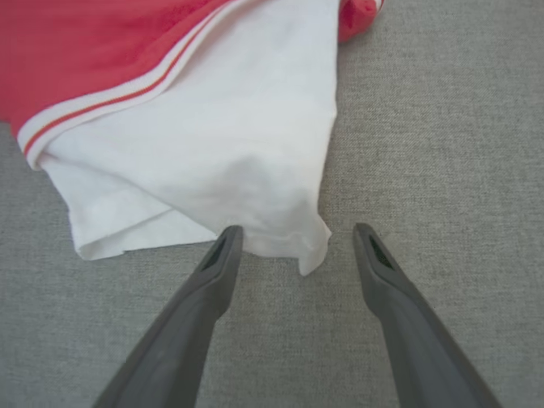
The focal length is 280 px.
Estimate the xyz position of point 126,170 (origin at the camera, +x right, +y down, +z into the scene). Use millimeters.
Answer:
(-55, -12, 114)

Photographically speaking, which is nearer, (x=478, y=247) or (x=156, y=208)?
(x=478, y=247)

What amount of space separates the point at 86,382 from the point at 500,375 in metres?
0.17

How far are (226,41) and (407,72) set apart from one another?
87mm

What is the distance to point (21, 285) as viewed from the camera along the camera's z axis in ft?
0.45

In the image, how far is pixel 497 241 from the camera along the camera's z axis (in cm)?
10.2

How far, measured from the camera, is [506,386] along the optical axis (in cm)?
8.6

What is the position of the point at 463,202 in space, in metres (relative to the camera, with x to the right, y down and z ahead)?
(0.082, -0.001, 0.110)

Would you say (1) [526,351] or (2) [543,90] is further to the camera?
(2) [543,90]

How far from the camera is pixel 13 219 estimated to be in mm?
150

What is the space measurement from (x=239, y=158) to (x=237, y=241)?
30 mm

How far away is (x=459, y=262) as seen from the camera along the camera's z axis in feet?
0.34

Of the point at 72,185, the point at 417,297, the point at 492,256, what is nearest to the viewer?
the point at 417,297

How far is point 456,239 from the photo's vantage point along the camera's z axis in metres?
0.11

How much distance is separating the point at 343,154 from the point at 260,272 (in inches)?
2.55

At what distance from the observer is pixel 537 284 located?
94 mm

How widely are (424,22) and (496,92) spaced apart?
0.186 ft

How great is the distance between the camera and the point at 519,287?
0.10 meters

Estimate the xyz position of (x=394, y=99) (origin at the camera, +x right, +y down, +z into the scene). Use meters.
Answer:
(0.060, -0.051, 0.132)

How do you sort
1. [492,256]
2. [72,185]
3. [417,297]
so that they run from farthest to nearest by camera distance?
[72,185], [492,256], [417,297]

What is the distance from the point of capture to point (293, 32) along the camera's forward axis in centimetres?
12.2

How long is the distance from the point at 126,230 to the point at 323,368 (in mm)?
102

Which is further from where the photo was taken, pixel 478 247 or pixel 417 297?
pixel 478 247
